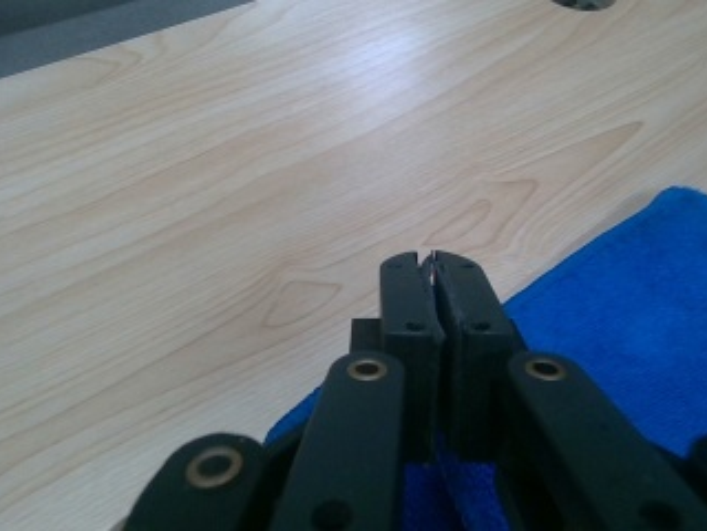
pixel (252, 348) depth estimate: 167 mm.
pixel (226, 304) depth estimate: 176 mm.
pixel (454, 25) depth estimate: 267 mm.
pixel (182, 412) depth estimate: 156 mm.
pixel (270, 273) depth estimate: 183 mm.
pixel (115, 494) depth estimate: 143 mm.
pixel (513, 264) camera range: 184 mm.
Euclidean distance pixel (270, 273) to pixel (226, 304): 20 mm.
